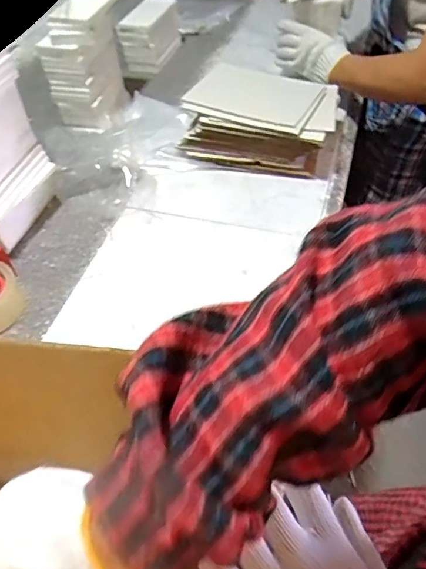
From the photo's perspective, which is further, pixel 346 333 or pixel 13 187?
pixel 13 187

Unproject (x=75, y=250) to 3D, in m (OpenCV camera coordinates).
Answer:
(-0.210, -0.052, 0.718)

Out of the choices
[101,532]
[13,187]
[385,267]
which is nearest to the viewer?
[385,267]

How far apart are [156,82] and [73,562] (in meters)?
1.040

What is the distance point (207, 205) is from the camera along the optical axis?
757 mm

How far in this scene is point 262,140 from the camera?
770 millimetres

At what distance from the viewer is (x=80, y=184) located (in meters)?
0.813

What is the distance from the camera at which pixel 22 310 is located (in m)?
0.636

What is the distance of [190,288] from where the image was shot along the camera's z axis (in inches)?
25.10

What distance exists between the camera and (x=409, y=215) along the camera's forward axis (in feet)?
0.601

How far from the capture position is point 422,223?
181 mm

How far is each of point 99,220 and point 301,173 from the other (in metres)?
0.340

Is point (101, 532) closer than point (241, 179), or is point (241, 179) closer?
point (101, 532)

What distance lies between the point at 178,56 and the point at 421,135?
575 millimetres

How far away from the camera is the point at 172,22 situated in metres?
1.138

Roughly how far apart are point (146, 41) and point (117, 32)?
0.065 metres

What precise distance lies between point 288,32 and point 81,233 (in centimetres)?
58.8

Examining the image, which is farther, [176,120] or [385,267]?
[176,120]

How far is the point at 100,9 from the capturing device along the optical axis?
83.5 cm

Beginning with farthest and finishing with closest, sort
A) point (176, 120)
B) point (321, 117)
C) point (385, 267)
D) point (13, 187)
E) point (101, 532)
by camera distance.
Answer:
1. point (176, 120)
2. point (321, 117)
3. point (13, 187)
4. point (101, 532)
5. point (385, 267)

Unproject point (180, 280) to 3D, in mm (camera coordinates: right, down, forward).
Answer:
(-45, -5, 651)

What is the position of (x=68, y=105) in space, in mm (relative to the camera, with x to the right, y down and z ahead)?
(-275, -341, 901)

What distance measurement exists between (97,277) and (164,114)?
412 mm
